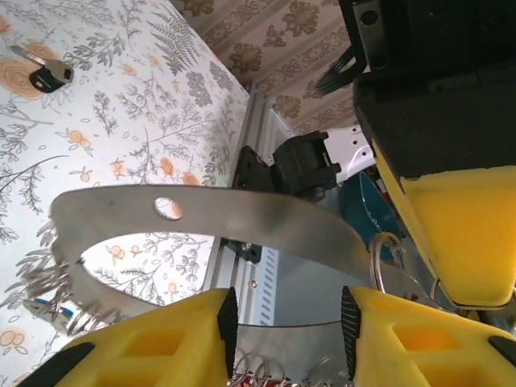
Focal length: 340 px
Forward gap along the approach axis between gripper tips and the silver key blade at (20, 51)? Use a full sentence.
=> In the gripper's forward direction, the gap from the tips to the silver key blade at (20, 51) measures 26 cm.
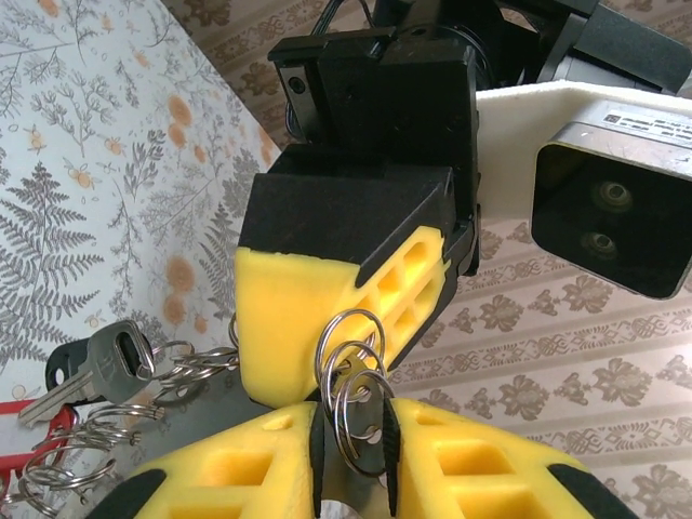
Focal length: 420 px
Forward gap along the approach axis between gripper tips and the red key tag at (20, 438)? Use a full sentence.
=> In the gripper's forward direction, the gap from the tips to the red key tag at (20, 438) measures 13 cm.
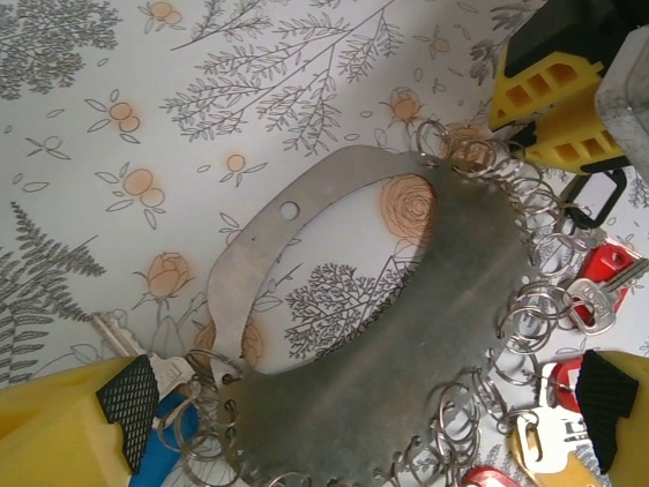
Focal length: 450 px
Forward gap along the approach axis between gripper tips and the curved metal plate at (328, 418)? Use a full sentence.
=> In the gripper's forward direction, the gap from the tips to the curved metal plate at (328, 418) measures 6 cm.
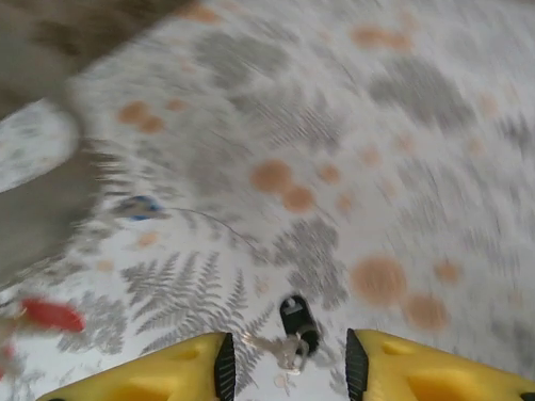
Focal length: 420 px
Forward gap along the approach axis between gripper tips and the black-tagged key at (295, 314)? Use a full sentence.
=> In the gripper's forward direction, the gap from the tips to the black-tagged key at (295, 314) measures 18 cm.
